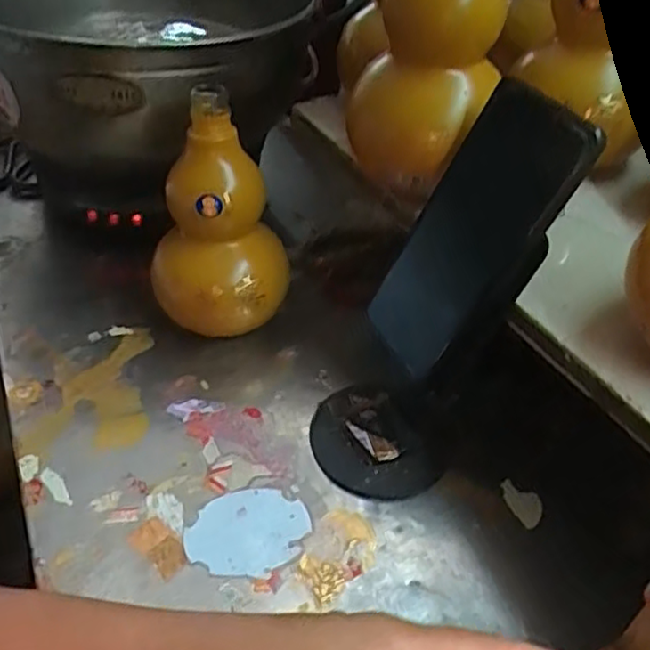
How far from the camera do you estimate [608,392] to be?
1.025 ft

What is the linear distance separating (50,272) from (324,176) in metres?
0.288

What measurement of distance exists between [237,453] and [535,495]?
0.185 metres

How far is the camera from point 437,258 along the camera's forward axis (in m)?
0.383

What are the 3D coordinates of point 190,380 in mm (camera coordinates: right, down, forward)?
(-93, 39, 468)

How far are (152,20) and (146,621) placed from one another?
528mm

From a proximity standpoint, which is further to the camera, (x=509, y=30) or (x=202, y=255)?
(x=509, y=30)

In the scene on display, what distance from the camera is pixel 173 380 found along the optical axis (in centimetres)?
46.7

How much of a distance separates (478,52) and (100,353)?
1.054 ft

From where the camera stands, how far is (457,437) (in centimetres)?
43.5

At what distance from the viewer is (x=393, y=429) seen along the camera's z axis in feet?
1.416

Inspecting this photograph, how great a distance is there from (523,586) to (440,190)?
22.7 cm

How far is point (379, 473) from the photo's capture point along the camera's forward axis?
0.414 metres

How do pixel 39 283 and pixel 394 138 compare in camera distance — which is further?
pixel 39 283

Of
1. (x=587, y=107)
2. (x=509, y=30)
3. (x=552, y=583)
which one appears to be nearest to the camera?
(x=552, y=583)

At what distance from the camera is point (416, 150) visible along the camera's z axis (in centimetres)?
40.2

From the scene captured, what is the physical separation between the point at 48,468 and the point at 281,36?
0.347m

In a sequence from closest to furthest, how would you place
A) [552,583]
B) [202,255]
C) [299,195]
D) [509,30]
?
[552,583], [202,255], [509,30], [299,195]

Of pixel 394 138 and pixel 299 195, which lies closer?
pixel 394 138

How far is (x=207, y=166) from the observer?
447mm

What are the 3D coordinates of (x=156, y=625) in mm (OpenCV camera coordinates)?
(-57, 102, 230)

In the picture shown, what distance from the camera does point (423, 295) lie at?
1.277 feet

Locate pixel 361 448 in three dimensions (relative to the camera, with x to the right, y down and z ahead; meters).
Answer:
(0.023, 0.077, 0.423)
